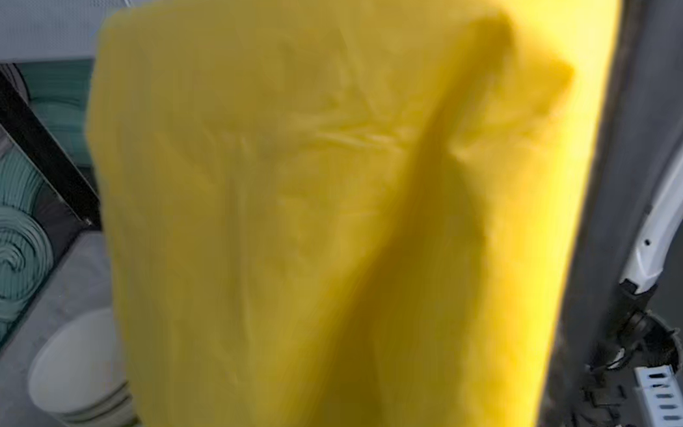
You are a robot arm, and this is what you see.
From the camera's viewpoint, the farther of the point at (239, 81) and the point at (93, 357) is the point at (93, 357).
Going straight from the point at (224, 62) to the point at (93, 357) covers 0.412 meters.
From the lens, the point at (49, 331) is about 0.685 meters away.
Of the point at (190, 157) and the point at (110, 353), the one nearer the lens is the point at (190, 157).
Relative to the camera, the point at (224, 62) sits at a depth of 0.068 meters.
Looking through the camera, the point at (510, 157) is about 0.045 meters away.
